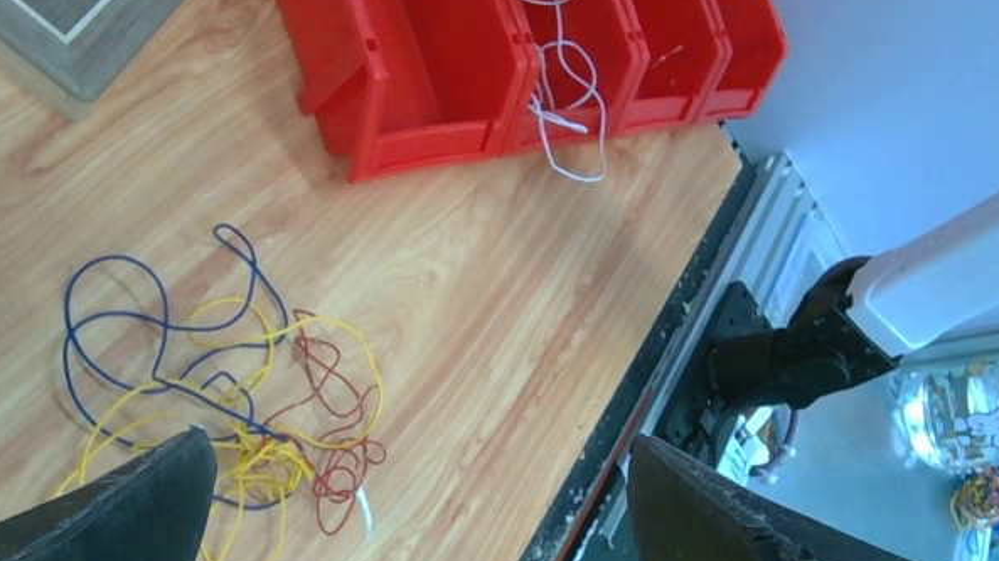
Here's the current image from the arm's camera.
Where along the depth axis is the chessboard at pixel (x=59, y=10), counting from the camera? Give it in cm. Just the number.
33.9

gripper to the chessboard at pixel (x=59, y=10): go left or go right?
left

